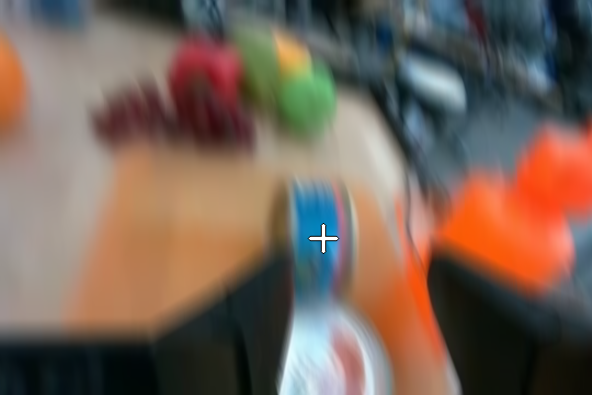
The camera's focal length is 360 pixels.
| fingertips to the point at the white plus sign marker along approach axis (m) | 0.10 |
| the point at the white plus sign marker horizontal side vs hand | left |
